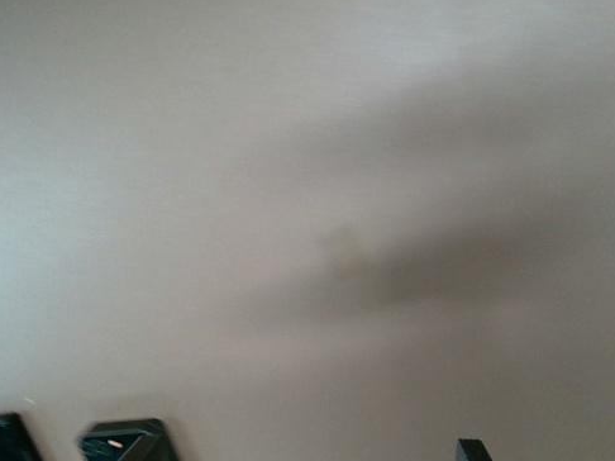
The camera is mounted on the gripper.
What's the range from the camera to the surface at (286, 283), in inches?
Approx. 11.9 inches
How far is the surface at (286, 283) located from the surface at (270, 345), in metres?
Approx. 0.047 metres
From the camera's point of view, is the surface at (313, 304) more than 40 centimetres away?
Nope
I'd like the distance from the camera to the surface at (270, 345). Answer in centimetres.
Approx. 31.8 centimetres
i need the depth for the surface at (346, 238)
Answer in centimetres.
Approx. 28.2 centimetres
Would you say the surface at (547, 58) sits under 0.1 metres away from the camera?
Nope
